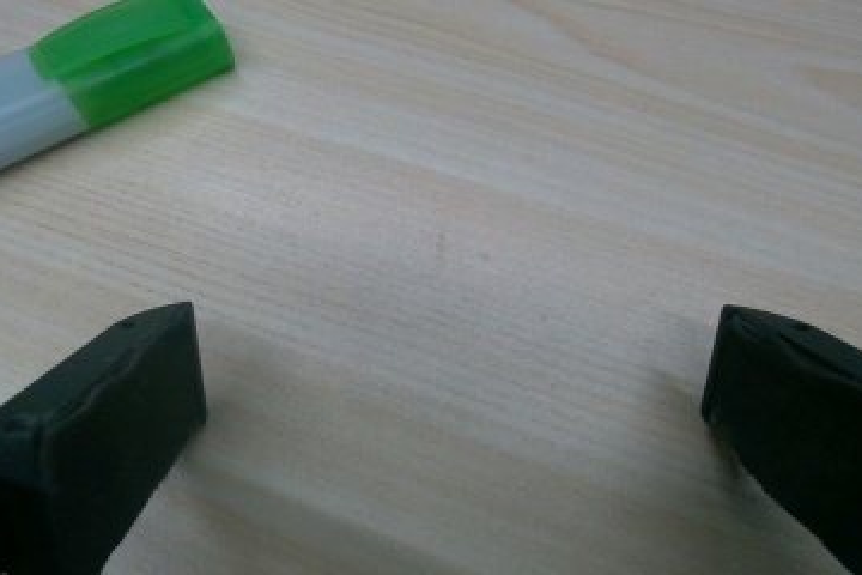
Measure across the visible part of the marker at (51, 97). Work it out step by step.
Physical span ≈ 2.4 cm
Opposite edges: (29, 46), (69, 138)
Apparent span = sqrt((69 - 29)^2 + (138 - 46)^2) = 100 px
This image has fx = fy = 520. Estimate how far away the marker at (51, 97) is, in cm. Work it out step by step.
Distance = focal length * physical span / apparent span = 520 * 2.4 / 100 = 12.5 cm
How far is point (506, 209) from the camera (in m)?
0.117
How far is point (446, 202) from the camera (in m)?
0.118
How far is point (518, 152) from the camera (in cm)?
12.4
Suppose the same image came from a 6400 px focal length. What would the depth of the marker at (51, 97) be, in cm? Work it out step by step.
Distance = focal length * physical span / apparent span = 6400 * 2.4 / 100 = 153.6 cm
